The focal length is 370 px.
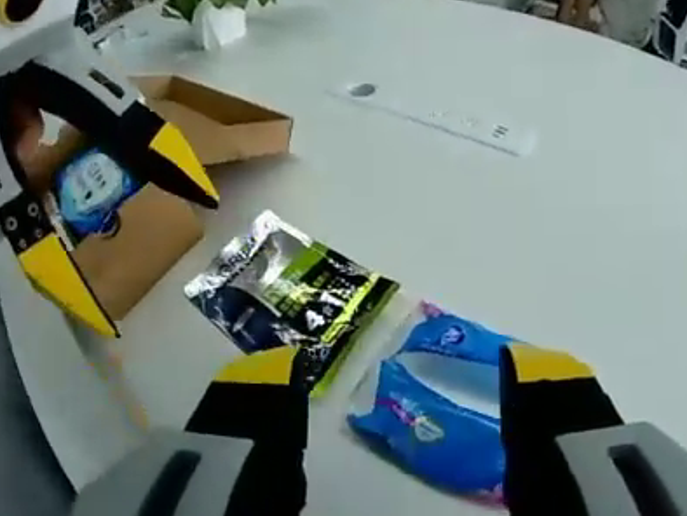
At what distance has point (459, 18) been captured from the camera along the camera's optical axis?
0.69 m

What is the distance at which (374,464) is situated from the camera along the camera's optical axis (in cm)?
22.2

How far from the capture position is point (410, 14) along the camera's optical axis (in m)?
0.71

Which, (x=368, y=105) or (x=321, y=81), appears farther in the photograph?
(x=321, y=81)

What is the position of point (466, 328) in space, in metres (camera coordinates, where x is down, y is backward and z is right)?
(0.046, -0.217, 0.074)

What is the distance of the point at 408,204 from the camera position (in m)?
0.35

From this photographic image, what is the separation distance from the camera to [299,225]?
0.35 metres

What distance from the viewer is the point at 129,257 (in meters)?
0.29

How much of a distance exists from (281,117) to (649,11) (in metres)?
2.84

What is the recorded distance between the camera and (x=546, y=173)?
356 millimetres

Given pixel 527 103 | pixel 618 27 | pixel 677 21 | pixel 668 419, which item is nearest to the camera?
pixel 668 419

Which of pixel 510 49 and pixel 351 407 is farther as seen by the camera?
pixel 510 49

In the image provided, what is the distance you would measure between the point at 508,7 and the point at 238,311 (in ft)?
10.40

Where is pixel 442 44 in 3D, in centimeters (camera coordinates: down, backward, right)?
(-39.8, -58.6, 17.8)

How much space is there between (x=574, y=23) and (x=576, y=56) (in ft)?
6.91

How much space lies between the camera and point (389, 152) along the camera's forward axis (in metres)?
0.41

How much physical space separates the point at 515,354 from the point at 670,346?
0.27 m

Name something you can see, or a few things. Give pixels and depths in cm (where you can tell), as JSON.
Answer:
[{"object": "white power strip", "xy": [445, 117], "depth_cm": 43.7}, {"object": "open cardboard shoe box", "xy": [201, 126]}, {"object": "soft blue tissue pack", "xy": [445, 405], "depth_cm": 18.7}]
